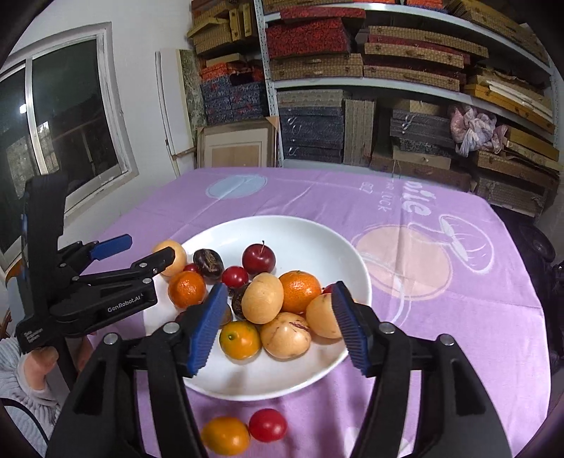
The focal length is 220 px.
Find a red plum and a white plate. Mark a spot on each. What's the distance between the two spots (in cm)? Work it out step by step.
Red plum: pixel (258, 260), depth ≈ 24.8 cm
White plate: pixel (299, 232), depth ≈ 30.8 cm
Difference across the image ≈ 6.2 cm
Depth difference = 30.8 − 24.8 = 6.0 cm
Distance = √(difference across the image² + depth difference²) = √(6.2² + 6.0²) = 8.6 cm
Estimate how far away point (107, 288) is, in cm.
11.0
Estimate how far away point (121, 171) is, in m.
1.130
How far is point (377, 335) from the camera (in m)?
0.068
